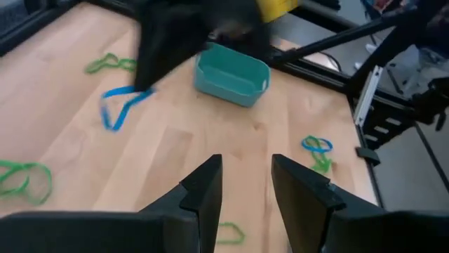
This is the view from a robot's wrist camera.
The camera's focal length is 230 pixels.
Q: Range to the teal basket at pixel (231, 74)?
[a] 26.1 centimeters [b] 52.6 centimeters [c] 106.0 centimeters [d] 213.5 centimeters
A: [b] 52.6 centimeters
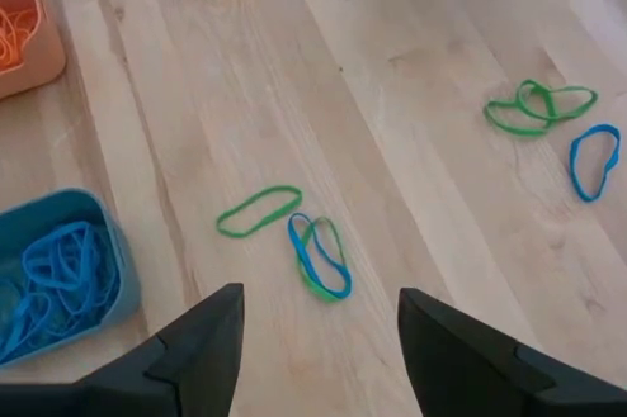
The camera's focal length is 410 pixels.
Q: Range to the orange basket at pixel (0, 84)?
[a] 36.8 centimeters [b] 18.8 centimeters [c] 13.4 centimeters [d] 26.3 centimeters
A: [a] 36.8 centimeters
